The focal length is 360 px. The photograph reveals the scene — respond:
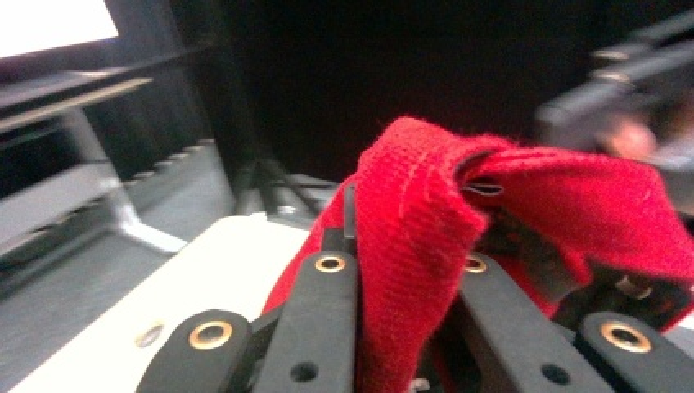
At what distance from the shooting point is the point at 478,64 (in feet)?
3.613

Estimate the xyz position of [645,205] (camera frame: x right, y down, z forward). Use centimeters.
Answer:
(7.6, 0.2, 8.9)

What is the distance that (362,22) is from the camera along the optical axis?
121.2 centimetres

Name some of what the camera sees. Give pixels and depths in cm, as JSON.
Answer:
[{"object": "red cloth", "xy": [426, 213], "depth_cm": 6.2}]

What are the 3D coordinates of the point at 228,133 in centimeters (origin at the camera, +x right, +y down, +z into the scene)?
(-50.1, -26.8, 149.7)

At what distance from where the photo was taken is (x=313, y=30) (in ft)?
4.296

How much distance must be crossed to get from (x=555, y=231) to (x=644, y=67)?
131mm

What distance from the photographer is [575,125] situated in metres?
0.151

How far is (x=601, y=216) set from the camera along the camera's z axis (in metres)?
0.090

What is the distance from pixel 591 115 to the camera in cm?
15.3

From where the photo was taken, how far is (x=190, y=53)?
123.6 cm

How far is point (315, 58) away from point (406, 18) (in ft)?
1.294

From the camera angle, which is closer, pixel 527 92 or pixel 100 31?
pixel 527 92

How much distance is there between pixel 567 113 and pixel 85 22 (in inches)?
69.05

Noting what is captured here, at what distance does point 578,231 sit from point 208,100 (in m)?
1.495

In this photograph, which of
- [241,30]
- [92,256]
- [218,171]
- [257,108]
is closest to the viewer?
[241,30]

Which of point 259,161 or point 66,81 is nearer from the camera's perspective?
point 66,81

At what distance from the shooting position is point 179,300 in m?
0.499
